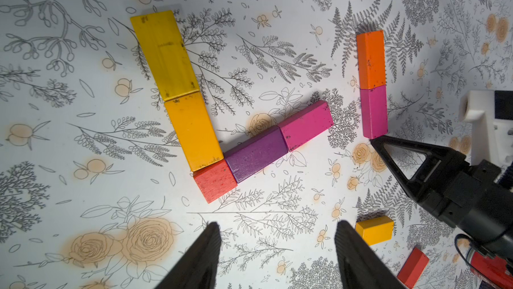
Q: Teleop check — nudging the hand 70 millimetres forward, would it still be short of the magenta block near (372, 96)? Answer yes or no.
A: Yes
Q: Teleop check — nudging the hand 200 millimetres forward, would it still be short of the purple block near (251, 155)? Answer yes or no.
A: No
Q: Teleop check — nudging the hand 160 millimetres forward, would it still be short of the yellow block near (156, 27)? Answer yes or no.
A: No
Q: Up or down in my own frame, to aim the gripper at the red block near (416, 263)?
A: Down
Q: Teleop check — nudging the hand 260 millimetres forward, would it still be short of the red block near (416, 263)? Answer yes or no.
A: No
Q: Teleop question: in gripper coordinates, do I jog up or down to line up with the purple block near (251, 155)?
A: Down
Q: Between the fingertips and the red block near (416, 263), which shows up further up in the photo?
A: The fingertips
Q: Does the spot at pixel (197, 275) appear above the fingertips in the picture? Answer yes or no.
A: No
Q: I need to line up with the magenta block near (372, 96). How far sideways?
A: 11.8 centimetres right
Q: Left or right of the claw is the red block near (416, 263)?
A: Right
